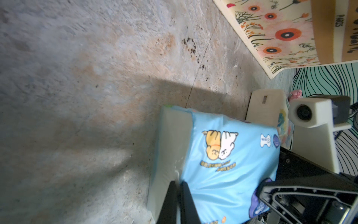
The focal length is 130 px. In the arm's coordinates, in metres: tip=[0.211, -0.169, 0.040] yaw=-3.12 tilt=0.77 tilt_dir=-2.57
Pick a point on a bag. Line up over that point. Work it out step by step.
Bag: pixel (281, 34)
Where the gripper would land: (156, 169)
Error right in the image ≈ 0.190 m
Error up in the image ≈ 0.152 m
Image right, in the arm's axes = (cos(yaw), sin(yaw)) = (cos(-3.12), sin(-3.12)) = (-1.000, -0.022)
Image up, in the arm's axes = (-sin(yaw), cos(yaw)) = (0.022, -1.000)
Move = error right * image right + error up * image up = 0.190 * (-1.000, -0.022) + 0.152 * (0.022, -1.000) = (-0.187, -0.156) m
Target = tip + move = (0.211, -0.169) + (-0.187, -0.156) = (0.024, -0.325) m
Length of the move = sqrt((-0.187)^2 + (-0.156)^2) = 0.244 m
Already lined up (within 0.02 m)? 0.244 >= 0.02, so no
